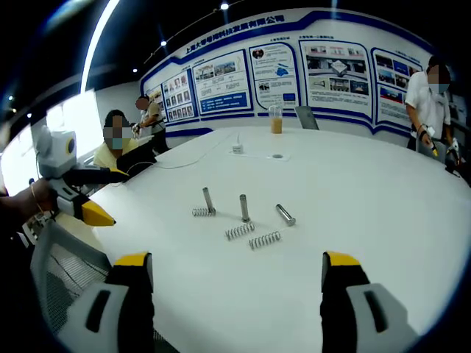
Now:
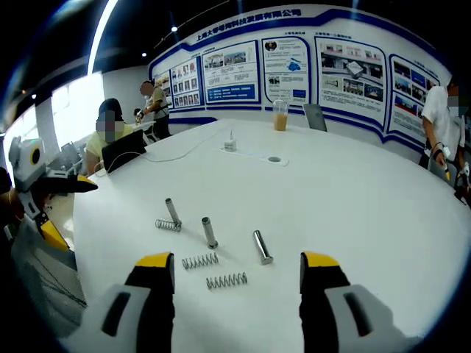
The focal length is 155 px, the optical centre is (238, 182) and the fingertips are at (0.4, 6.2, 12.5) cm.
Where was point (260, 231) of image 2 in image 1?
[281, 204]
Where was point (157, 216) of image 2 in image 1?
[192, 207]
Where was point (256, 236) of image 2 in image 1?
[278, 208]
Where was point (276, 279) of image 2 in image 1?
[301, 234]
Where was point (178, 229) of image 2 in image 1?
[213, 214]
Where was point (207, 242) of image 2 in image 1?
[242, 217]
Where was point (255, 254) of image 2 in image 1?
[281, 220]
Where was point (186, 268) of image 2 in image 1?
[228, 237]
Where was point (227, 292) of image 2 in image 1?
[266, 248]
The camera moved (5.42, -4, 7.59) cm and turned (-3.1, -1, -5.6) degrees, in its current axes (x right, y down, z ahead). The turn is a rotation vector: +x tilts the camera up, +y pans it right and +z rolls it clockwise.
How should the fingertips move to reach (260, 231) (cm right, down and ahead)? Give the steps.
Match in image 1: (281, 204)
Lens distortion: small
With the camera's turn undone = (281, 204) rotated by (3.1, 1, 5.6) degrees = (282, 200)
Disparity in y = 200 - 231 = -31 px
Pixels from centre = 200 - 182 = 18 px
Depth = (focal length × move down - pixels from centre × move ahead) / disparity = (155 × (-4) - 18 × 7.59) / (-31) = (-620 - 136.62) / (-31) = -756.62 / (-31) = 24.4 cm
Right of the camera ≈ 3.7 cm
Down from the camera ≈ 8.2 cm
From the fingertips = (right, down, depth) - fingertips = (3.7, 8.2, 24.4) - (0.4, 6.2, 12.5) = (3.3, 2.0, 11.9) cm
Would the fingertips close on that exact spot? no
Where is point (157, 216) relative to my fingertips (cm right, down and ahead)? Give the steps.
Match in image 1: (192, 207)
Lens distortion: too large to triangulate
Depth by eye ≈ 28.3 cm
Right of the camera ≈ -16.7 cm
Down from the camera ≈ 7.1 cm
From the fingertips = (right, down, depth) - fingertips = (-16.7, 7.1, 28.3) - (0.4, 6.2, 12.5) = (-17.1, 0.9, 15.8) cm
Would the fingertips close on that exact spot? no
